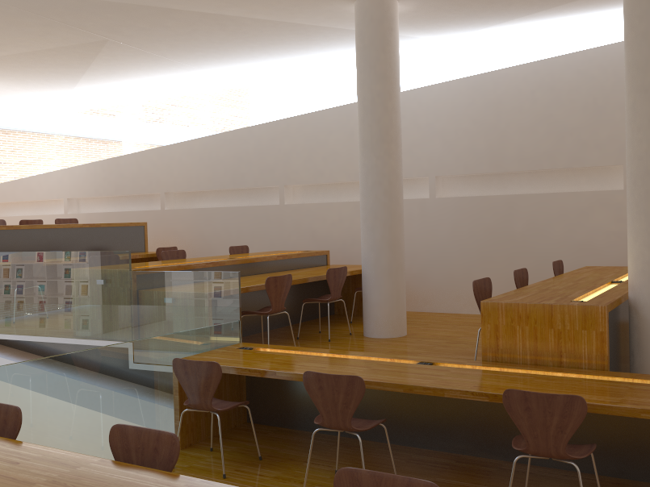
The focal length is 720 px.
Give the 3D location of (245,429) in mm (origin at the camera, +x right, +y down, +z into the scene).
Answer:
(-581, 1368, 5283)

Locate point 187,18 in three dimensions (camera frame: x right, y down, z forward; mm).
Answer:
(-1494, -2449, 7810)

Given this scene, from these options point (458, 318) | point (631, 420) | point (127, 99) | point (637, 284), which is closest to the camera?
point (631, 420)

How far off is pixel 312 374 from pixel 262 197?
6.45m

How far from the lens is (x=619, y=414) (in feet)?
11.0

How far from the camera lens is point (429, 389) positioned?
387 centimetres

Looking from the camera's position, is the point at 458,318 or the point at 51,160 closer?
the point at 458,318

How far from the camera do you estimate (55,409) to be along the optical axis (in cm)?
422

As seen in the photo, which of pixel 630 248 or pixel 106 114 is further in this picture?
pixel 106 114

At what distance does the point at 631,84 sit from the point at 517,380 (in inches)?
79.3

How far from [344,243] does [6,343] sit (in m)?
4.12

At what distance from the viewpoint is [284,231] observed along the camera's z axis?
9.72 meters

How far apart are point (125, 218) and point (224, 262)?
15.7 feet

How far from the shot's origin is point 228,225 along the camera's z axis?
10.2m

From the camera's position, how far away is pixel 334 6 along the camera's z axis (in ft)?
23.5

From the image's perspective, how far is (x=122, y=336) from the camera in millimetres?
6064

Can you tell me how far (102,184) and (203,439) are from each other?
7.42 m

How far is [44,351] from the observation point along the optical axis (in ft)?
22.4

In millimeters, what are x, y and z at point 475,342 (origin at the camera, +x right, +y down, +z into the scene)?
(1366, 899, 6496)

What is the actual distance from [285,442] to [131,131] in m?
7.64

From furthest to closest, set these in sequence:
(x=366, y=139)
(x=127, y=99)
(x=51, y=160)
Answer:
(x=51, y=160), (x=127, y=99), (x=366, y=139)

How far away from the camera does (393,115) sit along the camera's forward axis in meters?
6.84

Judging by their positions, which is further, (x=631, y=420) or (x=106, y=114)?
(x=106, y=114)
